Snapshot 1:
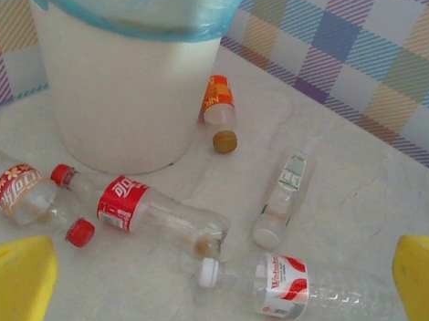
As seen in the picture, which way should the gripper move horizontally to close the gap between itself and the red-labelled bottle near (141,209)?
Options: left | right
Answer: left
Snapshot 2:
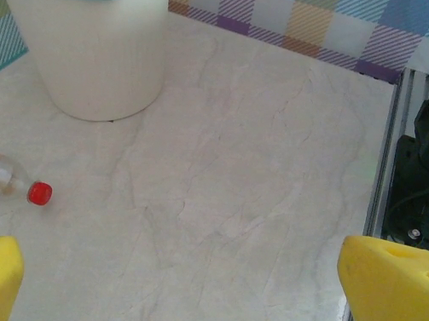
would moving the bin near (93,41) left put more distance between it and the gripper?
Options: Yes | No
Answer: Yes
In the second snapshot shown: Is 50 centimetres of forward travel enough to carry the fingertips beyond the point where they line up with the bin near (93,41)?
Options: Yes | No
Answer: Yes
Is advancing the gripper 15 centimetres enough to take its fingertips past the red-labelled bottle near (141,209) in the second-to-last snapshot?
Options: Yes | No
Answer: No
